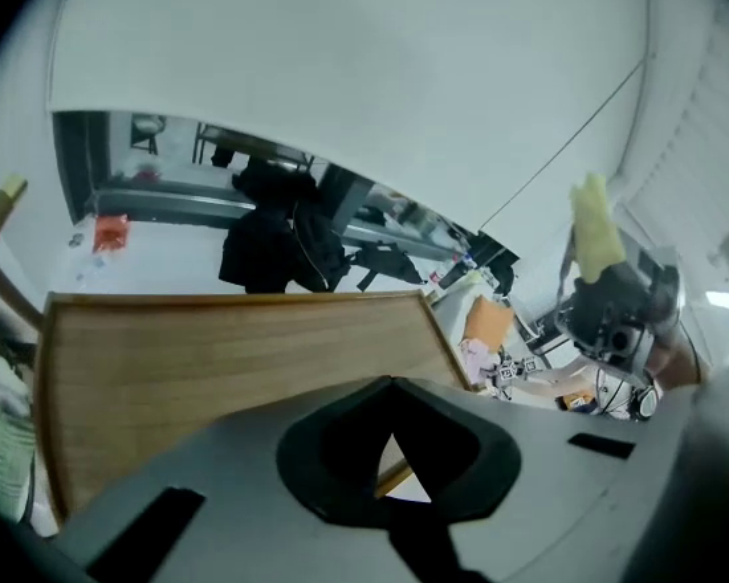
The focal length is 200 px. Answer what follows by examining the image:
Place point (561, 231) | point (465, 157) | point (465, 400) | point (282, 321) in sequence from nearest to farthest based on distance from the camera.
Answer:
1. point (465, 400)
2. point (282, 321)
3. point (465, 157)
4. point (561, 231)

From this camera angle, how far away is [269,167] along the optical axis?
701mm

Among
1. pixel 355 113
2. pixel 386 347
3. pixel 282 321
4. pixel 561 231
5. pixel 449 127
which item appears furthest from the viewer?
pixel 561 231

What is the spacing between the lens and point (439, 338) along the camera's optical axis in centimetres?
42.5

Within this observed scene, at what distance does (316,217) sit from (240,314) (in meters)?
0.49

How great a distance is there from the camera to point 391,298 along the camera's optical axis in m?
0.41

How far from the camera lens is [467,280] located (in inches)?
45.74

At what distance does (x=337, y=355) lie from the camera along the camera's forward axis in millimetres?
290

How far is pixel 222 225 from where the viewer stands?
1.965ft

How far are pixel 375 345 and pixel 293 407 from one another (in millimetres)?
272

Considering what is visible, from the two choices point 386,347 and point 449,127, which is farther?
point 449,127

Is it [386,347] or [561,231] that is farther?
[561,231]

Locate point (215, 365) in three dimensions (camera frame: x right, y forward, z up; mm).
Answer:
(-172, 199, -84)

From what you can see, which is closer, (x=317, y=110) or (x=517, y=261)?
(x=317, y=110)

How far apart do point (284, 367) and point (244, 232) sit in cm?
47.5

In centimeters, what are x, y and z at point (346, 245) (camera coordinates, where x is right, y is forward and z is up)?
(-8.6, 92.6, 21.4)

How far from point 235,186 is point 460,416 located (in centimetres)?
101.9

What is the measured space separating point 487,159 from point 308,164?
3.359 ft

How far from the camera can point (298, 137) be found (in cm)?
39.5

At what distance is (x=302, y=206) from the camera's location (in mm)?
629

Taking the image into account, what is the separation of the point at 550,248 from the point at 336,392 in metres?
2.95

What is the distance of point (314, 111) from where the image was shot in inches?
14.01

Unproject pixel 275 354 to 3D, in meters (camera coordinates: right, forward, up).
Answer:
(-0.115, 0.245, -0.081)
